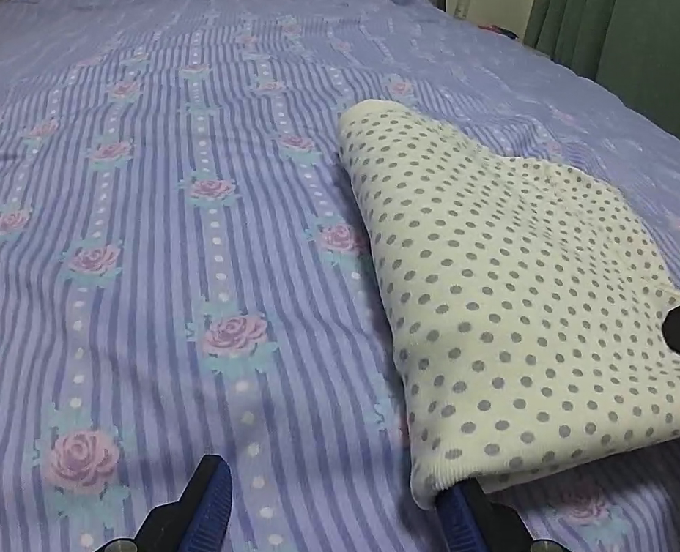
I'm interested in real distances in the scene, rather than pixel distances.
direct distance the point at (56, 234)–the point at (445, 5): 187.4 cm
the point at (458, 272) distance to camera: 12.9 cm
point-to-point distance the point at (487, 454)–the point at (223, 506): 6.5 cm
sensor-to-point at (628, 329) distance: 13.4 cm
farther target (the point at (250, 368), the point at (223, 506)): the point at (250, 368)
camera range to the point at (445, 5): 156.6 cm
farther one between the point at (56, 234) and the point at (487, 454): the point at (56, 234)
